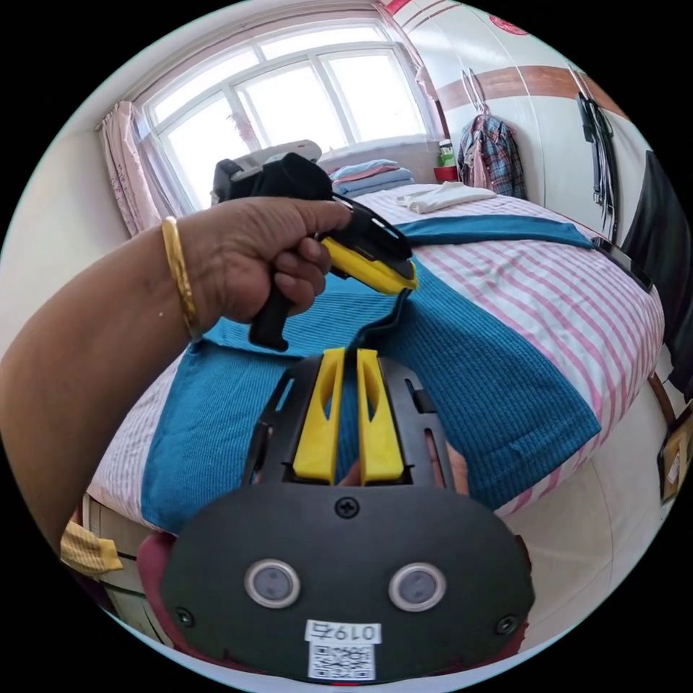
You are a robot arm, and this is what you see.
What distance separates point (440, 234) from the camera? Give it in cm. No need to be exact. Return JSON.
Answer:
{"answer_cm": 51}
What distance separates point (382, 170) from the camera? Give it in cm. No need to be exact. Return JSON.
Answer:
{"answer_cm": 155}
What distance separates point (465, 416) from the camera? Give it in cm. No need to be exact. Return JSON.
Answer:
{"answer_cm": 20}
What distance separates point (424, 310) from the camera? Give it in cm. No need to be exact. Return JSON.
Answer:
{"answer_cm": 33}
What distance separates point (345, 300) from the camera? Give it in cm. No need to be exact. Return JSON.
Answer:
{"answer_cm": 45}
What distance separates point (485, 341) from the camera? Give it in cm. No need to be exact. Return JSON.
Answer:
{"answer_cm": 25}
